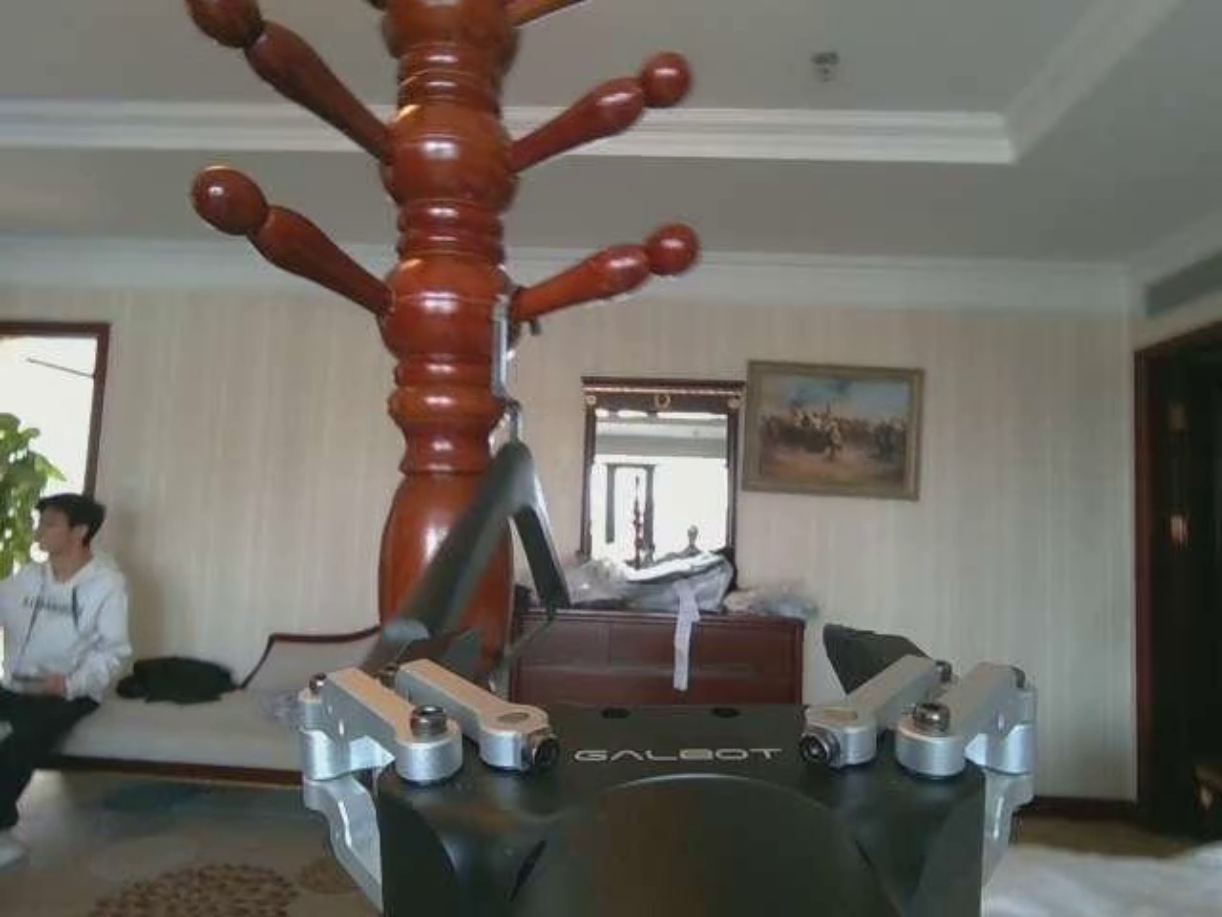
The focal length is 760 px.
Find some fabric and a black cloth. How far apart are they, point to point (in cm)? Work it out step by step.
Fabric: pixel (65, 629), depth: about 285.5 cm
Black cloth: pixel (41, 721), depth: about 276.6 cm
Difference across the image: about 32.1 cm
Depth difference = 285.5 - 276.6 = 8.9 cm
Total distance = sqrt(difference across the image^2 + depth difference^2) = sqrt(32.1^2 + 8.9^2) = 33.3 cm
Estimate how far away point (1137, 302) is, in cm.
345.1
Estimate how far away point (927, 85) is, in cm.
236.5
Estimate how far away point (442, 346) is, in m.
0.44
